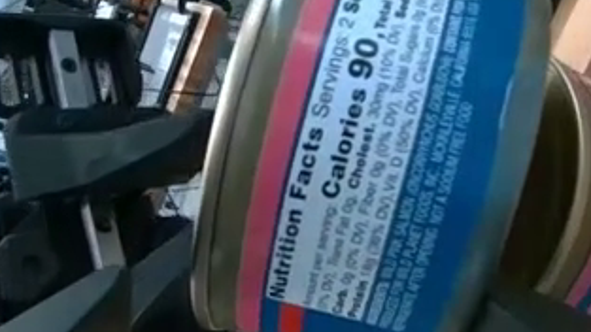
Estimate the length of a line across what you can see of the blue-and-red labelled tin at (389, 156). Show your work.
Real span ~ 4.7 cm
Endpoints: (215, 112), (521, 189)
Span in pixels = sqrt((521 - 215)**2 + (189 - 112)**2) = 316 px
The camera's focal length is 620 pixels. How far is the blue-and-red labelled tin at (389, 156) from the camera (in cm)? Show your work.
Distance from the camera = focal length * real span / span in pixels = 620 * 4.7 / 316 = 9.2 cm
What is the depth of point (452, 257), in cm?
9.3
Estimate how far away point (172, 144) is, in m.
0.17
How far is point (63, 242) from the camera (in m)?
0.20
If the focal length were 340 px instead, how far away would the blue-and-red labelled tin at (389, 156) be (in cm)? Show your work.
Distance from the camera = focal length * real span / span in pixels = 340 * 4.7 / 316 = 5.1 cm
